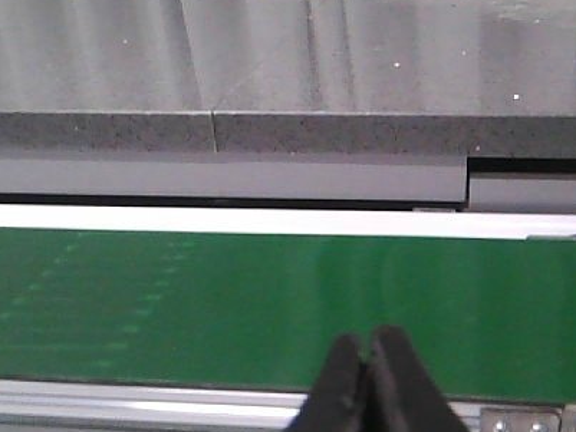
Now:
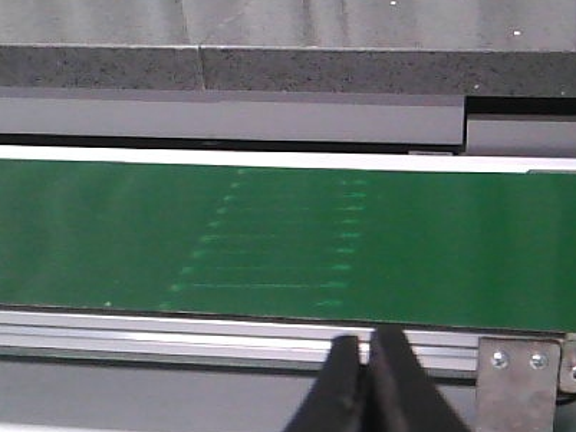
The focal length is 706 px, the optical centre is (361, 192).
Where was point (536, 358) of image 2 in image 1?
[536, 428]
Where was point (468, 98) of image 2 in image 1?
[470, 158]
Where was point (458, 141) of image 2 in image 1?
[461, 198]
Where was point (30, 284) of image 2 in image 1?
[51, 355]
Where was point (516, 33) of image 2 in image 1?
[515, 97]
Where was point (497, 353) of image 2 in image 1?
[499, 424]
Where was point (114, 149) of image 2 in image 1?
[127, 209]
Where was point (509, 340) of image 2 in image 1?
[510, 411]
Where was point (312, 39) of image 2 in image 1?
[319, 103]
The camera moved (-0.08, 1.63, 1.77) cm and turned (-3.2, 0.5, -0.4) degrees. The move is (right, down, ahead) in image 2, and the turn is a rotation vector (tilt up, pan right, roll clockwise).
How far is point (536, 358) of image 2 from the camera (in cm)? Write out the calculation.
Match in image 1: (536, 428)
Lens distortion: small
With the camera's turn undone = (536, 428) rotated by (3.2, -0.5, 0.4) degrees = (525, 386)
Shift in y = 386 − 358 = 28 px
Pixels from centre = 386 − 192 = 194 px
Depth = (focal length × move down − pixels from centre × move ahead) ÷ shift = (706 × 1.63 − 194 × 1.77) ÷ 28 = (1150.78 − 343.38) ÷ 28 = 807.4 ÷ 28 = 28.8 cm
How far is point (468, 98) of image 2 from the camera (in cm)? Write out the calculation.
Match in image 1: (470, 158)
Lens distortion: small
With the camera's turn undone = (470, 158) rotated by (3.2, -0.5, 0.4) degrees = (465, 119)
Shift in y = 119 − 98 = 21 px
Pixels from centre = 119 − 192 = -73 px
Depth = (focal length × move down − pixels from centre × move ahead) ÷ shift = (706 × 1.63 − (-73) × 1.77) ÷ 21 = (1150.78 − (-129.21)) ÷ 21 = 1279.99 ÷ 21 = 61.0 cm
